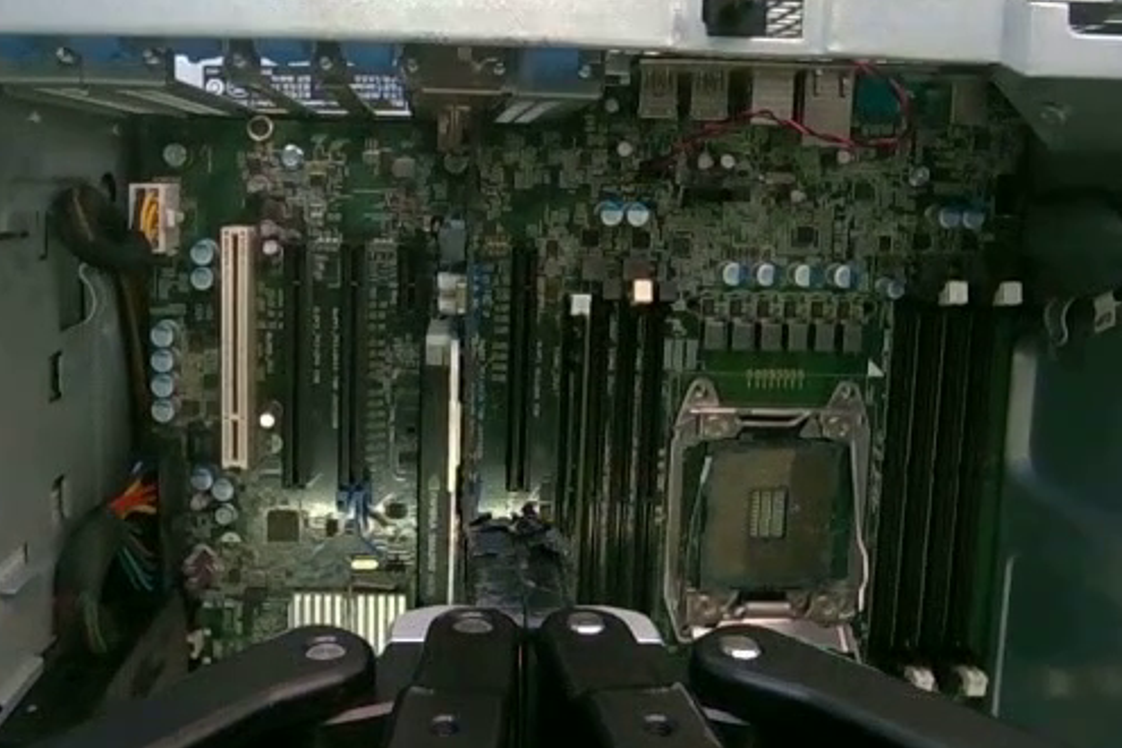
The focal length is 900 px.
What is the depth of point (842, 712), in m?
0.087
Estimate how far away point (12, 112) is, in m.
0.233
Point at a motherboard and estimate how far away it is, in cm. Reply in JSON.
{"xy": [531, 368], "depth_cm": 33.0}
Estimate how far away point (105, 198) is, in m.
0.280
